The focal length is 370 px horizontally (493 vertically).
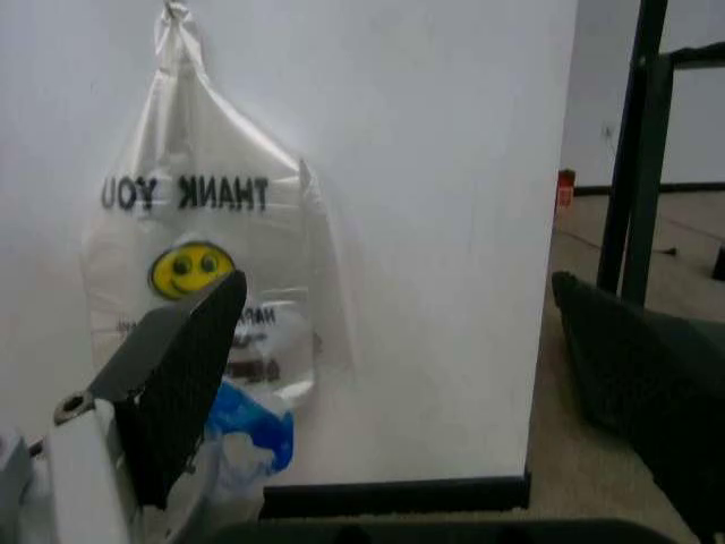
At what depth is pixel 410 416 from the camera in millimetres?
610

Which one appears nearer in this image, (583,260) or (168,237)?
(168,237)

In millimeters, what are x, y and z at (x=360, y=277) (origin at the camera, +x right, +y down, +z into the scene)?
(2, 4, 549)

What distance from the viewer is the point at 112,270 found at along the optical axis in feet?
1.613

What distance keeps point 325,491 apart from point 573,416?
58.2cm

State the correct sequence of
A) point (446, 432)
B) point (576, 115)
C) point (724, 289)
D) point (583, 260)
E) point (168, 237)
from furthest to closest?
point (576, 115), point (583, 260), point (724, 289), point (446, 432), point (168, 237)

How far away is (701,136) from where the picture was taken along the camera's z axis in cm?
240.1

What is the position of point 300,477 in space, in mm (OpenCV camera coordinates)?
(-102, 267, 637)

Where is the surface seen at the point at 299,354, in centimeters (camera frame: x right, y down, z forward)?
(-9.1, 9.2, 55.7)

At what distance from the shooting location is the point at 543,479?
702 millimetres

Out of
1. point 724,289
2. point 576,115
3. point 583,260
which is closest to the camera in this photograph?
point 724,289

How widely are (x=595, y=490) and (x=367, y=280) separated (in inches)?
21.07

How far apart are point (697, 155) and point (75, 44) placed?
329.4 cm

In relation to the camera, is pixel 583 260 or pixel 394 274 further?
pixel 583 260

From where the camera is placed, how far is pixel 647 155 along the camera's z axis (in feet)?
2.529

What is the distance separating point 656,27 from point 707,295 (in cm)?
94.9

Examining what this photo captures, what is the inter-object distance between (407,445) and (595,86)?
8.165 feet

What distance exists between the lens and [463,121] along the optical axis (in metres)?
0.498

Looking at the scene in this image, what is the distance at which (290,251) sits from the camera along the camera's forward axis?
0.509 metres

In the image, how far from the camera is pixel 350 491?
0.642 meters

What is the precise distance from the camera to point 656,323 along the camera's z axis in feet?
0.281

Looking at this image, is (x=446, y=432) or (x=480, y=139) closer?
(x=480, y=139)

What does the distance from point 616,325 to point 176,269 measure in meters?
0.522
